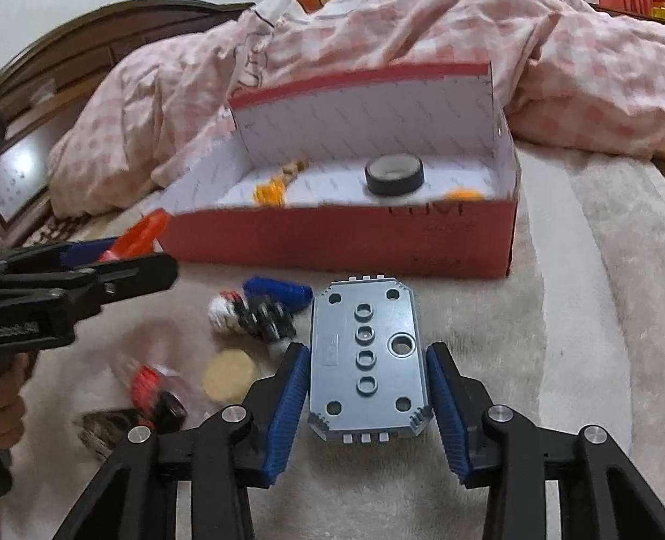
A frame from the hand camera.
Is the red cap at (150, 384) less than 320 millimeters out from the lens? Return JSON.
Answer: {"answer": true}
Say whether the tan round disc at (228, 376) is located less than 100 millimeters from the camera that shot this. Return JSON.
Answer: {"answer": false}
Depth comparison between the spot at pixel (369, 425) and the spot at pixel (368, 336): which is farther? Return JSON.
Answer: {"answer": "spot at pixel (368, 336)"}
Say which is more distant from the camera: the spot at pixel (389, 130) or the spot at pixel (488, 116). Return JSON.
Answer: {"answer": "spot at pixel (389, 130)"}
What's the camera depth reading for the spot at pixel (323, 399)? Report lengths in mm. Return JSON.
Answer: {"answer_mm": 109}
